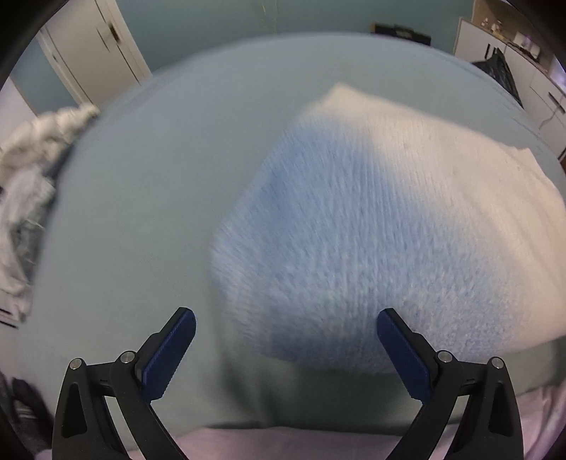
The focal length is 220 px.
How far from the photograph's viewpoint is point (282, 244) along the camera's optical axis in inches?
5.26

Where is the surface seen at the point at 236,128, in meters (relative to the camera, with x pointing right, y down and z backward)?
(-0.051, -0.118, -0.197)

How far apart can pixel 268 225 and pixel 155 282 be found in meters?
0.096

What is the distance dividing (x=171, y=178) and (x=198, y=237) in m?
0.081

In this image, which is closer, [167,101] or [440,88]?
[440,88]

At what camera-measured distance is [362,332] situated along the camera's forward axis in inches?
4.30

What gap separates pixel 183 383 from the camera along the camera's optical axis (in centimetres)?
10.9

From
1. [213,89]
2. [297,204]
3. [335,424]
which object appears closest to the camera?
[335,424]

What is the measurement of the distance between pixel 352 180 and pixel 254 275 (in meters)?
0.095

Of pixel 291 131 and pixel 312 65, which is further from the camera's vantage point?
pixel 312 65

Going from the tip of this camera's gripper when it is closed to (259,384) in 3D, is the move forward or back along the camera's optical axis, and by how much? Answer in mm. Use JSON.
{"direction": "back", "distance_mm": 23}

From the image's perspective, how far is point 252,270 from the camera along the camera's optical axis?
0.129 metres

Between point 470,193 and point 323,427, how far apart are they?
0.682 ft

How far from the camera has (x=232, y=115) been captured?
0.688ft

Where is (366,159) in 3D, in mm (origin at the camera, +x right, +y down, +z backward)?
(63, -67, -155)

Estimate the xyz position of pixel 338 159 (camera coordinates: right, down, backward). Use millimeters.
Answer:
(40, -65, -157)

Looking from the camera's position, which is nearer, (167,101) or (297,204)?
(297,204)

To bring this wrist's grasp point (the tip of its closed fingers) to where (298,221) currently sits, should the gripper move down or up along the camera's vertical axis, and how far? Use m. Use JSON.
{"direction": "up", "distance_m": 0.049}

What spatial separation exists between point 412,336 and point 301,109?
0.212m

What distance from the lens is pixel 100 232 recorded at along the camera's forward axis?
0.173 meters

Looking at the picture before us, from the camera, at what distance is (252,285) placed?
0.412 feet

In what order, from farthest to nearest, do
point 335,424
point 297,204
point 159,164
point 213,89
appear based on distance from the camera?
point 213,89 > point 159,164 > point 297,204 > point 335,424

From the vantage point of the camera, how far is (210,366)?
0.371 feet

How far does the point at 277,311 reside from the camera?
119mm

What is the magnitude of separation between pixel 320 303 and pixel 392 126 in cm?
17.6

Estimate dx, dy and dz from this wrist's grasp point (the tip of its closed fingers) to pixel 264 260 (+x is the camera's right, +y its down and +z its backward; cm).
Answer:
(-1.3, -2.5, 0.0)

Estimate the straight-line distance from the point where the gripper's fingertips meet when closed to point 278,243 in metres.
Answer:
0.036
